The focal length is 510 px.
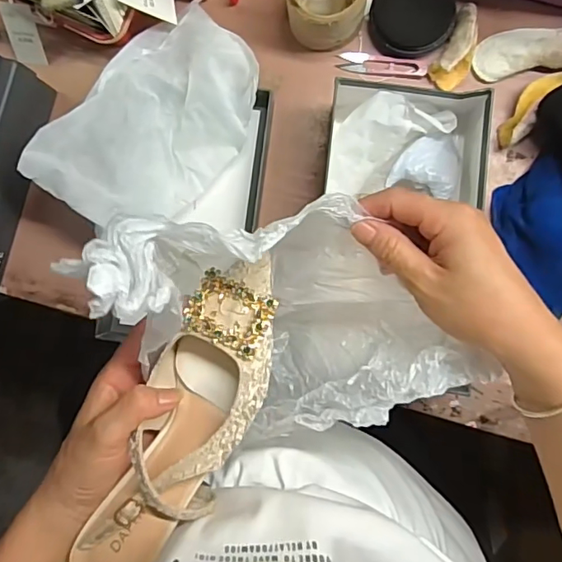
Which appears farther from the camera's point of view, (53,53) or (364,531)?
(53,53)

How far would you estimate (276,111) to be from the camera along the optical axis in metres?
0.589

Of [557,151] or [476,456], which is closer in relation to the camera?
[557,151]

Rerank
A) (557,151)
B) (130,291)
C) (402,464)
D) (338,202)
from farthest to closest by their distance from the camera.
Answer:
(557,151)
(402,464)
(338,202)
(130,291)

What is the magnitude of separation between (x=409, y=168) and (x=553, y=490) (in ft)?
1.023

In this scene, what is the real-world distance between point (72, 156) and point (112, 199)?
6.2cm

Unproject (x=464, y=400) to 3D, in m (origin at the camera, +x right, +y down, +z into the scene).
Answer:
(0.200, 0.126, 0.600)

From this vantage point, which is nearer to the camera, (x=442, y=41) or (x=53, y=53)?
(x=442, y=41)

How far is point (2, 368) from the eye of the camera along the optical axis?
1462 mm

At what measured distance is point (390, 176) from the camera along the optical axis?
0.540 meters

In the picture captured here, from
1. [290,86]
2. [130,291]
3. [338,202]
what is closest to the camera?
[130,291]

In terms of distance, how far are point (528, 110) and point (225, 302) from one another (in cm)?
40.4

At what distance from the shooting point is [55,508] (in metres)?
0.344

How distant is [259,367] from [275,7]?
46.1cm

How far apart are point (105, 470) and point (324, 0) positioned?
513 millimetres

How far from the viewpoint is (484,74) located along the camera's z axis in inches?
22.44

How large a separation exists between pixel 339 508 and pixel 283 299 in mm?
133

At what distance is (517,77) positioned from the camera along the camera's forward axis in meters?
0.569

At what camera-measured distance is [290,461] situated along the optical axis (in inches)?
15.79

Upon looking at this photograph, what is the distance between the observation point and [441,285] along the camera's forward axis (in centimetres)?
29.9

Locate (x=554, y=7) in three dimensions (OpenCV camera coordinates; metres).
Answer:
(0.312, -0.315, 0.566)

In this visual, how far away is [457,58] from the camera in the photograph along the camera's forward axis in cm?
54.7

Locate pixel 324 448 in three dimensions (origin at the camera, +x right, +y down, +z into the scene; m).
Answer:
(0.032, 0.125, 0.419)
